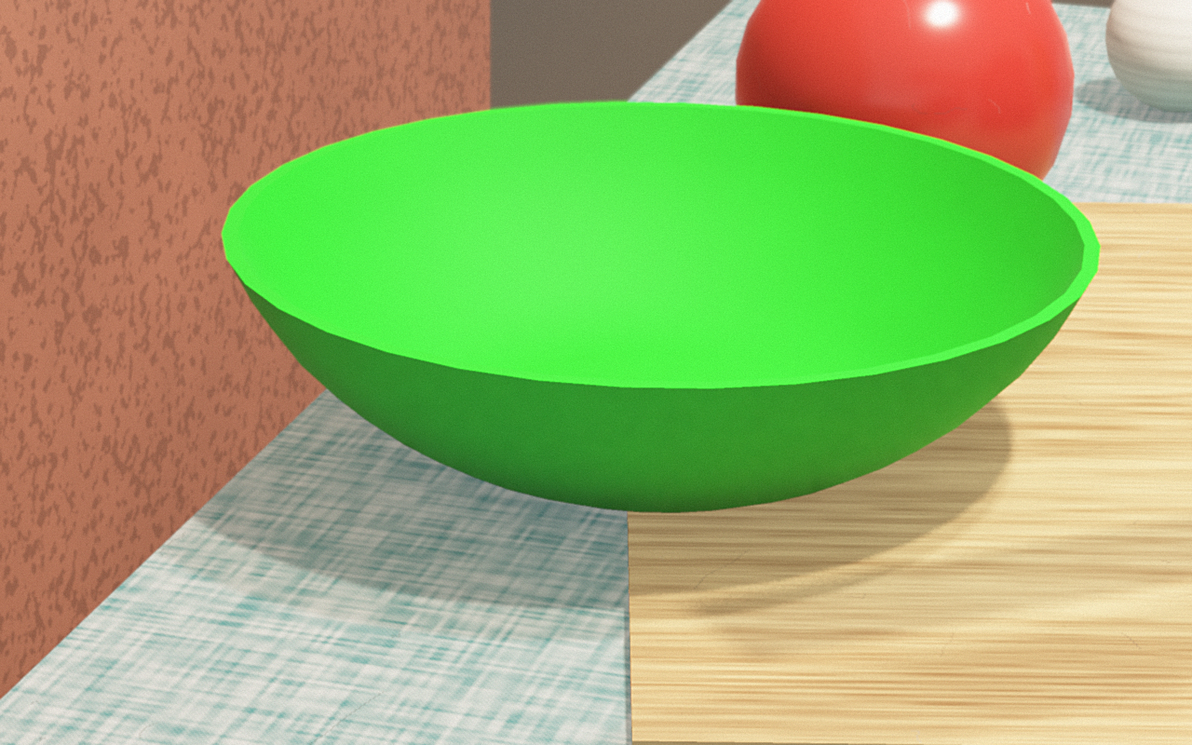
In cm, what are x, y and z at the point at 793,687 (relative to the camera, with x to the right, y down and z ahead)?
(3.3, 5.2, 53.1)

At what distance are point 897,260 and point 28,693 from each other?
0.721 ft

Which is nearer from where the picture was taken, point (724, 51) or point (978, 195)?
point (978, 195)

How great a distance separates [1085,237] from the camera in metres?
0.614

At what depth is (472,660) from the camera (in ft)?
1.788

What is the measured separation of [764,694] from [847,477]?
6.5 cm

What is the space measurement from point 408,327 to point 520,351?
0.025 meters

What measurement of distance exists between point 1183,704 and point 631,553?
10.6cm

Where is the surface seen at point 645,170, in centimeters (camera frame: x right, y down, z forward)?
(1.1, -4.3, 69.0)

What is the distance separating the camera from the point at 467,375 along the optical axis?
21.53 inches

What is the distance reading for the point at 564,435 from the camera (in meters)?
0.552

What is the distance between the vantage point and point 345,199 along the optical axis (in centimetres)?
65.9

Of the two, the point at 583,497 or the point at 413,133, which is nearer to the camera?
the point at 583,497

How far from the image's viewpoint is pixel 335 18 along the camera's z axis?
2.924 feet

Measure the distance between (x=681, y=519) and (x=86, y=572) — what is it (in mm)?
228

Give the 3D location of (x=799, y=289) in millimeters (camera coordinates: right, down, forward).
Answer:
(43, -17, 673)

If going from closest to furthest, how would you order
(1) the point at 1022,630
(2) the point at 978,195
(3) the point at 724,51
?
(1) the point at 1022,630 < (2) the point at 978,195 < (3) the point at 724,51

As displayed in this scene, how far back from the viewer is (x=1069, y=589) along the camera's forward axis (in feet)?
1.864

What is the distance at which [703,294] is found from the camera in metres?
0.678

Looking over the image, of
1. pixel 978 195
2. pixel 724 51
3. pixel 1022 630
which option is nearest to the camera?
pixel 1022 630

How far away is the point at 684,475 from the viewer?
1.840 ft

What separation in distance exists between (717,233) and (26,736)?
22.3 cm
